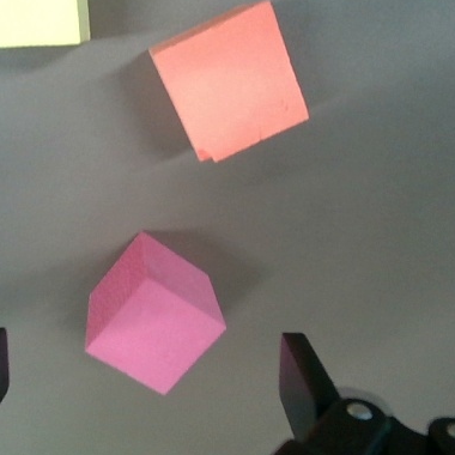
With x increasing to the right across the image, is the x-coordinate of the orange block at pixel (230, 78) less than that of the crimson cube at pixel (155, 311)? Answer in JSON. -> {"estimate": "no"}
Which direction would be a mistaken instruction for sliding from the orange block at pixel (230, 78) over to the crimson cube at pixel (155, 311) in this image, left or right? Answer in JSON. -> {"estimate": "right"}
